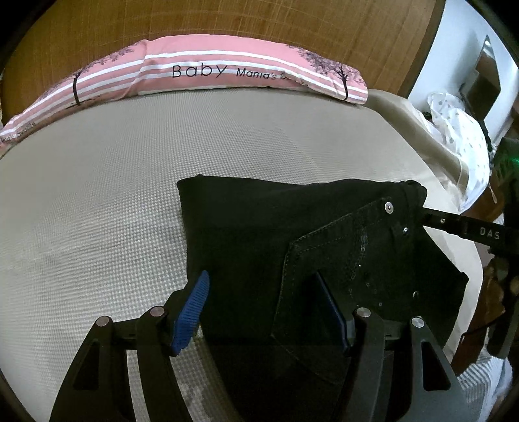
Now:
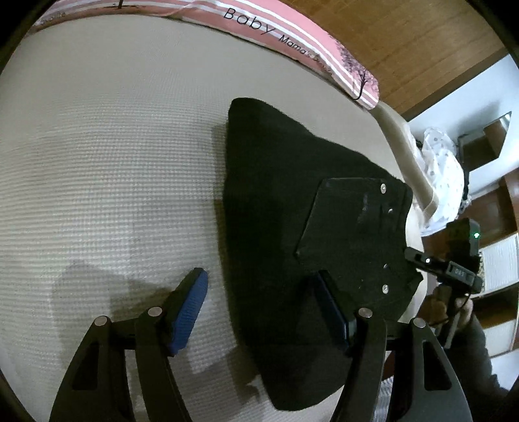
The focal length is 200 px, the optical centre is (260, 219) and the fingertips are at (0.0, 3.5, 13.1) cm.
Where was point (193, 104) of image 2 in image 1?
[154, 191]
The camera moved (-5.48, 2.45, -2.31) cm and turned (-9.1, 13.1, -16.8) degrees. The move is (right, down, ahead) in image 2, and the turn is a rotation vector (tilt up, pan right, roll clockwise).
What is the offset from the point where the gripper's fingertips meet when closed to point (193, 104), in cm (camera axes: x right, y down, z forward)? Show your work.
Match in image 1: (154, 191)
Lens distortion: significant, but it mostly cancels in the depth
With the camera's turn undone = (154, 191) rotated by (9.1, -13.1, 16.8) degrees = (100, 106)
Disparity in x = 100 - 193 = -93 px
Pixels from centre = 100 - 260 = -160 px
Depth = (focal length * move right - pixels from centre * move ahead) / disparity = (200 * (-5.48) - (-160) * (-2.31)) / (-93) = (-1096 - 369.6) / (-93) = -1465.6 / (-93) = 15.8 cm
Right of the camera ≈ -6.3 cm
Down from the camera ≈ -10.8 cm
Offset = (right, down, depth) - fingertips = (-6.3, -10.8, 15.8) - (0.0, 3.5, 13.1) = (-6.3, -14.3, 2.7) cm
Is that point where the fingertips would close? no
